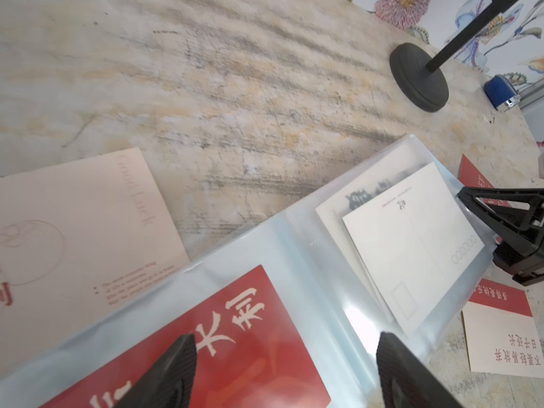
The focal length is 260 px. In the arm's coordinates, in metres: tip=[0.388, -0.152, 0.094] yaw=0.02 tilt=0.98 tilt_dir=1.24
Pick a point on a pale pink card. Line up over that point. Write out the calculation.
Pale pink card: pixel (41, 234)
Where the gripper would land: (234, 343)
Error right in the picture: about -0.107 m
Error up in the picture: about 0.050 m
Picture right, in the arm's axes = (cos(yaw), sin(yaw)) = (cos(0.02), sin(0.02)) = (1.000, 0.020)
Picture up, in the arm's axes = (-sin(yaw), cos(yaw)) = (-0.020, 1.000)
Move = error right * picture right + error up * picture up = -0.107 * (1.000, 0.020) + 0.050 * (-0.020, 1.000) = (-0.108, 0.048) m
Target = tip + move = (0.388, -0.152) + (-0.108, 0.048) = (0.280, -0.104) m
Distance to move = sqrt((-0.108)^2 + 0.048^2) = 0.118 m
Lined up before the move (within 0.02 m)? 0.118 >= 0.02, so no
